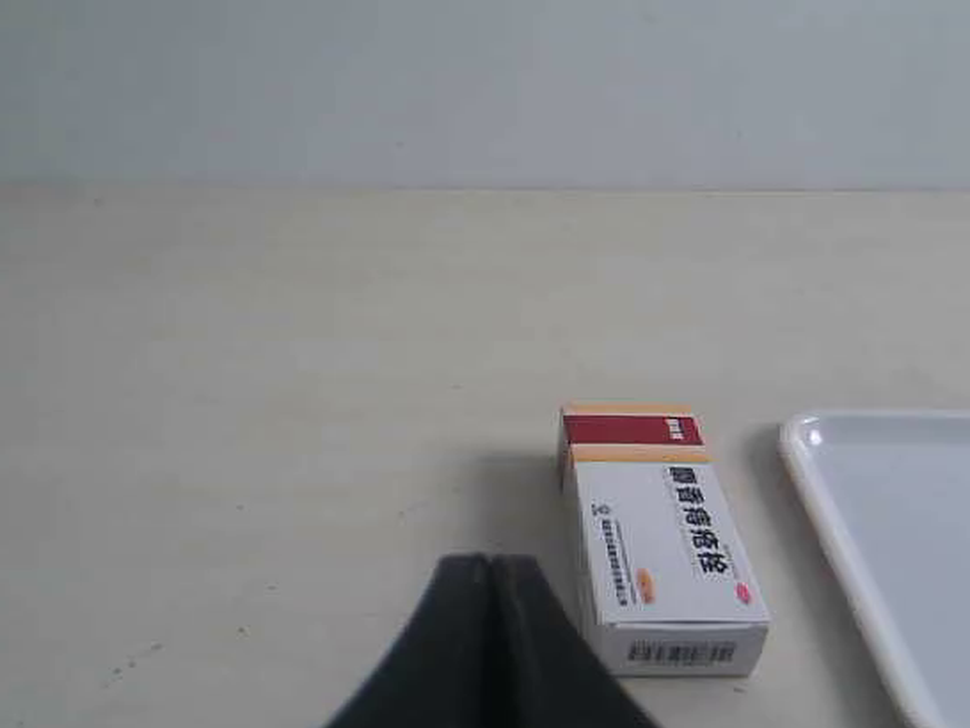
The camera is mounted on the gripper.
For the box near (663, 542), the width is 6 cm.
